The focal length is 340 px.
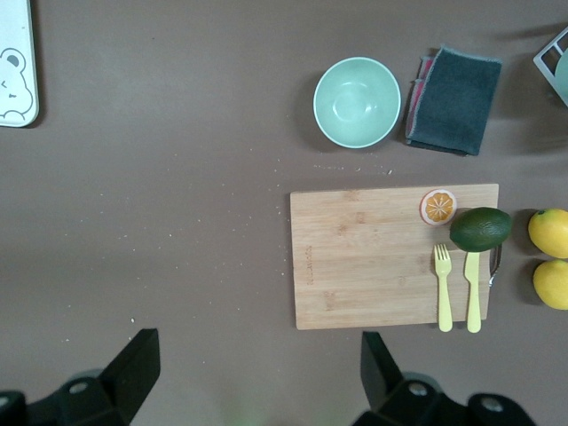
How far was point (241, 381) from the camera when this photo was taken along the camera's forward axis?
0.624 m

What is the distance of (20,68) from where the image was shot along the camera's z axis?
1.645 ft

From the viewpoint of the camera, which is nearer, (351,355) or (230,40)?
(230,40)

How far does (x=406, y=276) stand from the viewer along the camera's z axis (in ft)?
1.848

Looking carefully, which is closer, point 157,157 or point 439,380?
point 157,157

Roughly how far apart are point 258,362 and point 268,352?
27 millimetres

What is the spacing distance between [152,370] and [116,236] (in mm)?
476

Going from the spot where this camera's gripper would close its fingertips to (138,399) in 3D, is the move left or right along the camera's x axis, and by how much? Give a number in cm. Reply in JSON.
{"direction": "left", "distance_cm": 4.5}

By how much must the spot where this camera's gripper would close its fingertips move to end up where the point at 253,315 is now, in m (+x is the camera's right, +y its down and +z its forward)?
(-0.046, 0.115, 0.430)

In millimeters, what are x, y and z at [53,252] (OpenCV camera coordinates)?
(-389, 64, 569)

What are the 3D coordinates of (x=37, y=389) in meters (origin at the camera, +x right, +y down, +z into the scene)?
(-0.458, 0.322, 0.628)

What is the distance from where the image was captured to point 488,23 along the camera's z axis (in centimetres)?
49.3

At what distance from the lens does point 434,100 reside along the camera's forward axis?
1.628 ft

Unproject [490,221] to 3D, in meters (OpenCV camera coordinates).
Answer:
(0.285, 0.010, 0.476)

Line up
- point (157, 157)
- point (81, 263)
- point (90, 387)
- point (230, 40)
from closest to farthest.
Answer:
point (90, 387) < point (230, 40) < point (157, 157) < point (81, 263)

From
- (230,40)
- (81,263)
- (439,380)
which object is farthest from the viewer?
(439,380)

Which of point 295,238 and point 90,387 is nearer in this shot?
point 90,387

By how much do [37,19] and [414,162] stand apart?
0.596m

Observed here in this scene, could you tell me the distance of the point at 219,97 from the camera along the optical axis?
515mm

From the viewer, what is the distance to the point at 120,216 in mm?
555

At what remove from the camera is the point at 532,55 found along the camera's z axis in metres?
0.502

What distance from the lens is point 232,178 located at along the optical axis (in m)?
0.542

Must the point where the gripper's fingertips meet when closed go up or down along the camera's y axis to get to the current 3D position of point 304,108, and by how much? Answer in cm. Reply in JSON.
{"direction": "up", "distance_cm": 22.0}

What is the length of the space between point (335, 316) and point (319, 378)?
13.6cm

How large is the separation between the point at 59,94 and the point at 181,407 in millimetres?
576

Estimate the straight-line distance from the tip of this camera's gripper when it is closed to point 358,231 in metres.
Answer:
0.404

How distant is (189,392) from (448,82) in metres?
0.678
